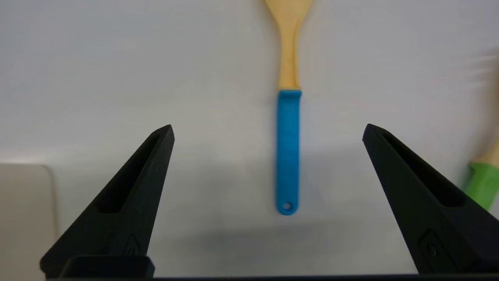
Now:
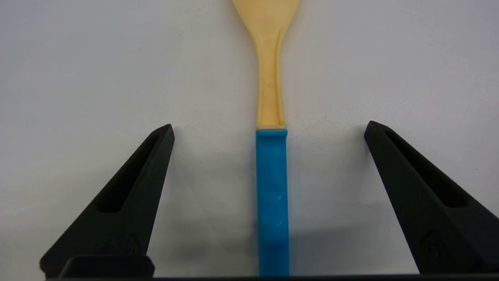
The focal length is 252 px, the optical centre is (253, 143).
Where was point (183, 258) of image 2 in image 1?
[218, 188]
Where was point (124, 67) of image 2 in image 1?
[176, 42]
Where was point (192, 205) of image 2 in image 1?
[226, 148]
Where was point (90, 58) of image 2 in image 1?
[149, 34]
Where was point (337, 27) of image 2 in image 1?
[340, 21]
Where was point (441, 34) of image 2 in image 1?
[416, 30]
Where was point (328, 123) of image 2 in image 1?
[331, 91]
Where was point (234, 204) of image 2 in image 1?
[258, 149]
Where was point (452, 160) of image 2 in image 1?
[421, 123]
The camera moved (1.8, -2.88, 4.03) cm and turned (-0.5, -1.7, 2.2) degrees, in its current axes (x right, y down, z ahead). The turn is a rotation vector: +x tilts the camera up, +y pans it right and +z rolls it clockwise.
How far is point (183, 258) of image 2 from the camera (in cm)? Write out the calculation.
Same point in image 1: (218, 188)
Lens distortion: small
Corrected for the turn = (218, 188) rotated by (0.5, 1.7, -2.2) degrees = (227, 187)
Parallax in y = 187 - 258 = -71 px
Pixels from centre = 187 - 143 = 44 px
Depth = (focal length × move down - pixels from centre × move ahead) / parallax = (252 × (-2.88) - 44 × 4.03) / (-71) = (-725.76 - 177.32) / (-71) = -903.08 / (-71) = 12.7 cm
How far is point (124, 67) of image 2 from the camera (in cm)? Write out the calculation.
Same point in image 1: (176, 42)
Lens distortion: small
Corrected for the turn = (176, 42) rotated by (0.5, 1.7, -2.2) degrees = (180, 43)
Parallax in x = 180 - 124 = 56 px
Pixels from centre = 180 - 253 = -73 px
Depth = (focal length × move right - pixels from centre × move ahead) / parallax = (252 × 1.8 - (-73) × 4.03) / 56 = (453.6 - (-294.19)) / 56 = 747.79 / 56 = 13.4 cm
